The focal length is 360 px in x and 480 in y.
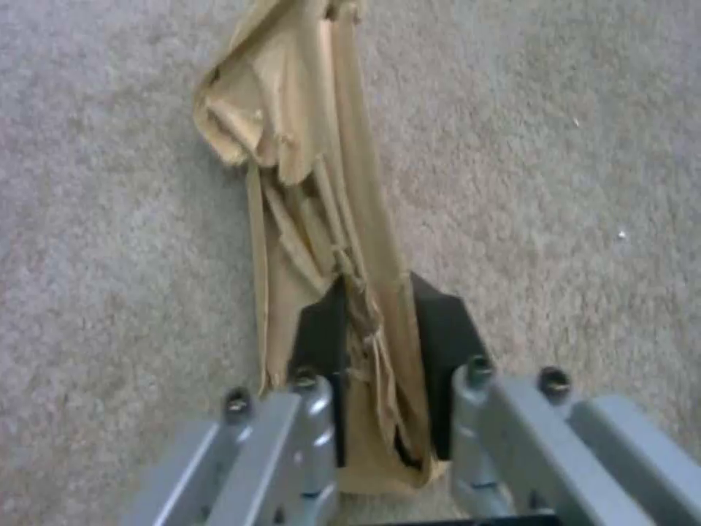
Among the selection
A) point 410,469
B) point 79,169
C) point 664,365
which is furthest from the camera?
point 664,365

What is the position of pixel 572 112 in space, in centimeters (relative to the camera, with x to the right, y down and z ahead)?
(13.7, -6.9, 22.1)

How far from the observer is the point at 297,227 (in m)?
0.141

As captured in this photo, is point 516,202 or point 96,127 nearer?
point 96,127

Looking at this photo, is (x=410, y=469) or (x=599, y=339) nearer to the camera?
(x=410, y=469)

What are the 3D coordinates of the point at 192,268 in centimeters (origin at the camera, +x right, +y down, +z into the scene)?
(-6.4, 0.3, 14.6)

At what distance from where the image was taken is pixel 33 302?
130 millimetres

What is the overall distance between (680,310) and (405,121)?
0.164 metres

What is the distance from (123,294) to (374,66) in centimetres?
14.9

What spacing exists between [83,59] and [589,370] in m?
0.260

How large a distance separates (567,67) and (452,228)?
0.136 metres

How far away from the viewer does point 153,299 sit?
0.456 feet

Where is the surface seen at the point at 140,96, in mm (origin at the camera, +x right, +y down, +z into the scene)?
(-98, -57, 165)

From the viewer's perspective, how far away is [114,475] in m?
0.119

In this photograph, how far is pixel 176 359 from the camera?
0.134 meters

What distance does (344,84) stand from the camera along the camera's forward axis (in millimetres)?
126

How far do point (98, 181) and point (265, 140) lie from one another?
7.4cm

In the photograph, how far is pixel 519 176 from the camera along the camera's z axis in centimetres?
19.6

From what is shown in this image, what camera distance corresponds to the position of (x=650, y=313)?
184 millimetres

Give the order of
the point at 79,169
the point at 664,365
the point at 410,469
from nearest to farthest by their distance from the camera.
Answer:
the point at 410,469
the point at 79,169
the point at 664,365

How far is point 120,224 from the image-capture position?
14.5 centimetres

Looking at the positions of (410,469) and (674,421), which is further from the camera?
(674,421)

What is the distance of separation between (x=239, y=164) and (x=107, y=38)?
0.300 ft
